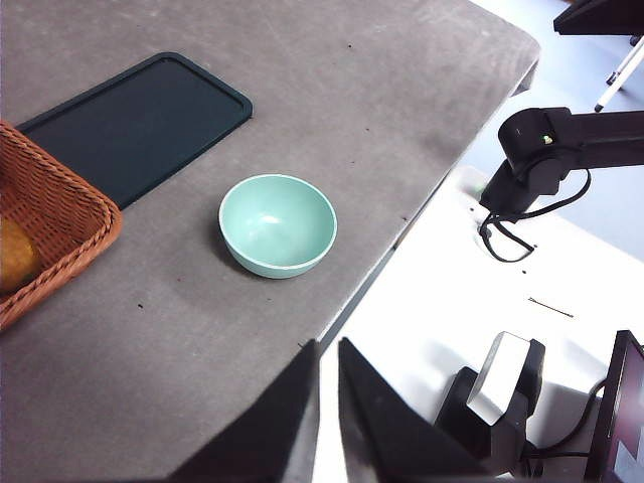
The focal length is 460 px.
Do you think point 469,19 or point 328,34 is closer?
point 328,34

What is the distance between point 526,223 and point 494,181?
0.253ft

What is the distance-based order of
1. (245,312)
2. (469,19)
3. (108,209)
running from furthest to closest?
(469,19) > (245,312) > (108,209)

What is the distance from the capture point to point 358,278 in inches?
20.01

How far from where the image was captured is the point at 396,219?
570 mm

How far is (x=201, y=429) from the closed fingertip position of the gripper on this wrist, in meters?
0.313

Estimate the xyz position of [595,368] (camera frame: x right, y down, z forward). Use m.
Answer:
(0.290, 0.139, 0.503)

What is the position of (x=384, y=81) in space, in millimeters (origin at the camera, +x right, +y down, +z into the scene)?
(88, -258, 733)

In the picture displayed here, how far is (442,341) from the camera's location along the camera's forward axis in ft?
1.584

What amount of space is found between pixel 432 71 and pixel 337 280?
0.464m

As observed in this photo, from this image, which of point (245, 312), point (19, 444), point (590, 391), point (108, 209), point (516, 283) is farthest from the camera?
point (516, 283)

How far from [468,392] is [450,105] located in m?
0.478

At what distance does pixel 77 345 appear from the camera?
40.4 cm

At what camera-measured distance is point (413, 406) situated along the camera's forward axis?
0.436m

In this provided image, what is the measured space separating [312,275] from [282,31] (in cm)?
45.9

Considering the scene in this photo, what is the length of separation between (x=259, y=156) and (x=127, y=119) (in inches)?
6.50

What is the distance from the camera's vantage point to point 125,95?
587mm

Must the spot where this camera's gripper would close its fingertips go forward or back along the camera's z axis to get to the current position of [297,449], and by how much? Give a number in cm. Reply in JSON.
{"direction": "back", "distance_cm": 3.7}

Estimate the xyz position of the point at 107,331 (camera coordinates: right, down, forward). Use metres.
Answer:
(-0.202, 0.081, 0.416)

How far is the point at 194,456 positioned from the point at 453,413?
1.287ft

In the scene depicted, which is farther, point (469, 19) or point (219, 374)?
point (469, 19)

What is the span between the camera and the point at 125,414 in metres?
0.381

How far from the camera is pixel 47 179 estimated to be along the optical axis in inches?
17.09

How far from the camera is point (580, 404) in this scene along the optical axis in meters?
0.475

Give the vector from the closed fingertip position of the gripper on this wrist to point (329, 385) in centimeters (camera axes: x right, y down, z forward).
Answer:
(-0.1, 10.6, 30.8)

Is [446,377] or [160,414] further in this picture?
[446,377]

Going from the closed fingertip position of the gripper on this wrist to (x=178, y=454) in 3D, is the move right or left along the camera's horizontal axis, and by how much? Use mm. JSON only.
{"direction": "left", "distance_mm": 124}
